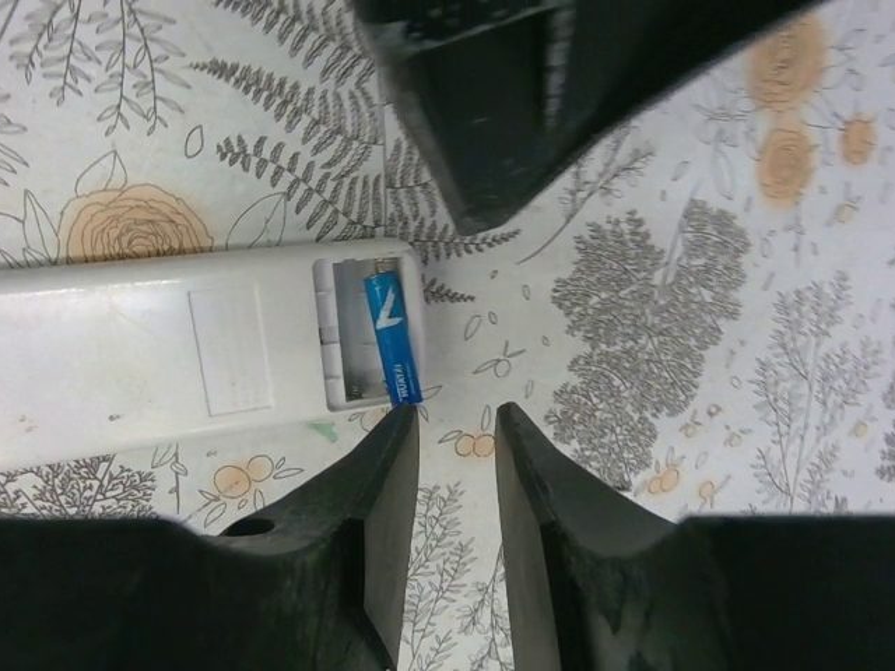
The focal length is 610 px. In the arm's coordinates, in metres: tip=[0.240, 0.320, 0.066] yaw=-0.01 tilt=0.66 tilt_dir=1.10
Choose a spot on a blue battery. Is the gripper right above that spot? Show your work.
Blue battery: at (385, 294)
Spot straight below the gripper: (410, 362)
Error right in the image ≈ -0.006 m
Error up in the image ≈ 0.021 m
Image right, in the arm's axes = (cos(yaw), sin(yaw)) = (cos(-0.01), sin(-0.01)) = (1.000, -0.010)
Image up, in the arm's axes = (-sin(yaw), cos(yaw)) = (0.010, 1.000)
Move = error right × image right + error up × image up = -0.006 × (1.000, -0.010) + 0.021 × (0.010, 1.000) = (-0.006, 0.021) m
Goal = tip + move = (0.240, 0.320) + (-0.006, 0.021) = (0.234, 0.341) m
Length of the move = √((-0.006)² + 0.021²) = 0.022 m
Lined up (within 0.02 m)? 0.022 ≥ 0.02, so no
